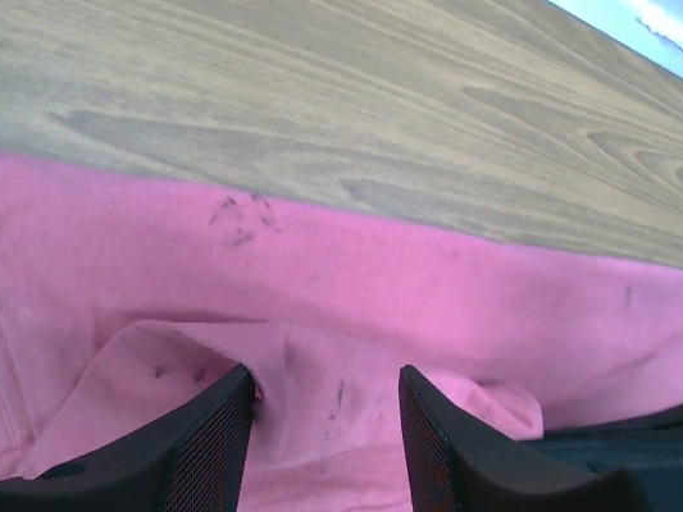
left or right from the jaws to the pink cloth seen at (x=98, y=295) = left
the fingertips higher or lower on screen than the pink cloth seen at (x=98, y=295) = lower
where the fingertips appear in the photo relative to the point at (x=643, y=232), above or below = below
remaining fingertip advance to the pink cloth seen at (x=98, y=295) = 42 mm
